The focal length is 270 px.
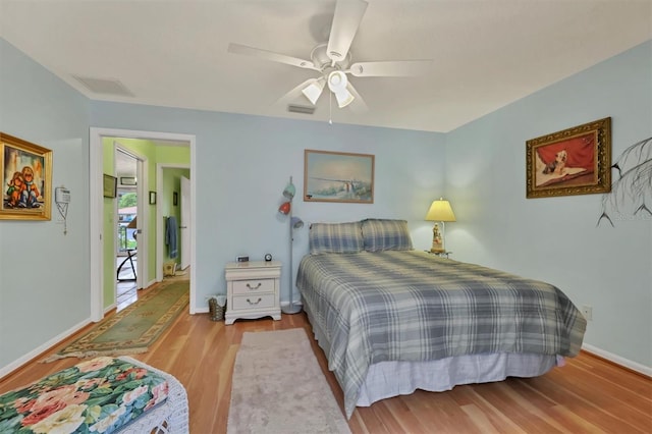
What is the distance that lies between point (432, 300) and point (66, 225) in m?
3.19

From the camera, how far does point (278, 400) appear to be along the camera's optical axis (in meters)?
1.65

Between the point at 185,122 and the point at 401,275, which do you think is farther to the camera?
the point at 185,122

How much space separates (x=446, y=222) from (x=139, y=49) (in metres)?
3.94

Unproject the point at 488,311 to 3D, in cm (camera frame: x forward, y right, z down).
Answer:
(166, 100, 58)

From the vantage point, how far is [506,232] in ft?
9.95

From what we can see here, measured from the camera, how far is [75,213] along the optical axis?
2635 mm

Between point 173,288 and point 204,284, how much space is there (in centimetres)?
136

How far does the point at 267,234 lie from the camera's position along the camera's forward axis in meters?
3.35

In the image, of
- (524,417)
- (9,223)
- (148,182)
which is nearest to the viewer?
(524,417)

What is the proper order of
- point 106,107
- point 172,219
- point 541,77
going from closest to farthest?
point 541,77, point 106,107, point 172,219

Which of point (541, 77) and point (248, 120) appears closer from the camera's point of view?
point (541, 77)

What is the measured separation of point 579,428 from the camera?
1.47 meters

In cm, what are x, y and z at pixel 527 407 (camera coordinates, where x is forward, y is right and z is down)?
(163, 121, 114)

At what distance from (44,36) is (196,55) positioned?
972 mm

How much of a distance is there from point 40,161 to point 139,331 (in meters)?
1.69

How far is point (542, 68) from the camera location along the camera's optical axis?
228 centimetres

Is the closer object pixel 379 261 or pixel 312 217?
pixel 379 261

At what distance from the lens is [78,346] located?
7.61 ft

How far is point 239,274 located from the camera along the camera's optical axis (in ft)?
9.32

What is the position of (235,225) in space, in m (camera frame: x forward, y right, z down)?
(3.26, -1.09, 0.10)

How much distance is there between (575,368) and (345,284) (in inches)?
75.3

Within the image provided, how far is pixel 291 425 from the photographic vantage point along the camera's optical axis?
1.46 meters
